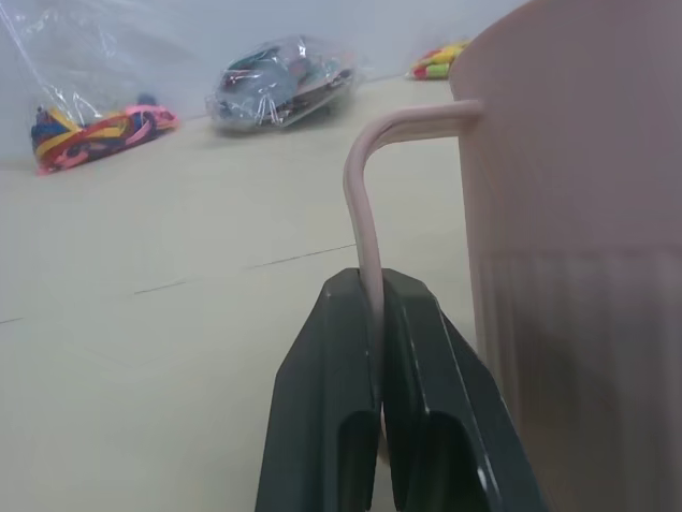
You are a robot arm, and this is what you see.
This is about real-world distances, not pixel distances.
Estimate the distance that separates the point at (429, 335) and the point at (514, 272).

0.030 m.

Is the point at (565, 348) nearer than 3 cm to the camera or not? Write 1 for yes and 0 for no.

0

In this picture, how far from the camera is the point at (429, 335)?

0.068 m.

